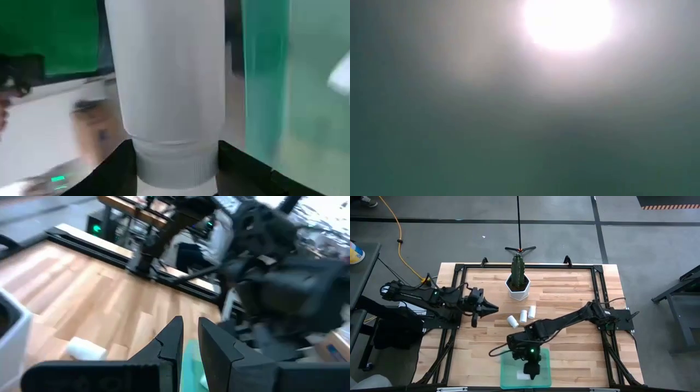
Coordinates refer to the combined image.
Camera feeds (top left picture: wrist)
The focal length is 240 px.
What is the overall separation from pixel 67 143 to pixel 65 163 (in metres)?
0.273

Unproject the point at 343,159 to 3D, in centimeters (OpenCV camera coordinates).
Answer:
(16.1, 5.9, 24.0)

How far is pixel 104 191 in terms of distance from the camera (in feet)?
0.197

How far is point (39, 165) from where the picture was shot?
2.806 meters

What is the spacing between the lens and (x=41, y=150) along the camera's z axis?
109.27 inches

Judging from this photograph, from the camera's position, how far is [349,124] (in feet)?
0.751

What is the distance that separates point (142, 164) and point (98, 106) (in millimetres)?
2993

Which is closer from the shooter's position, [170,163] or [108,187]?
[108,187]

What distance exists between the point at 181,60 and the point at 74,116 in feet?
9.813

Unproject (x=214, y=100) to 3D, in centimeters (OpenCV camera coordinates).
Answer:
(1.3, 0.1, 8.4)

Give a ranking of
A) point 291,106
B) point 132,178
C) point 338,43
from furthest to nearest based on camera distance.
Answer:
point 291,106
point 338,43
point 132,178

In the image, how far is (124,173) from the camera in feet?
0.233

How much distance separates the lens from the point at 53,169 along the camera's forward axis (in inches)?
117.39

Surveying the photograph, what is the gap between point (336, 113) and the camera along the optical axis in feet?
0.768

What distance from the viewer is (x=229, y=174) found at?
8.3 cm

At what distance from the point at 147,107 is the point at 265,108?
0.199m

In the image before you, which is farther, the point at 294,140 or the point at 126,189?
the point at 294,140
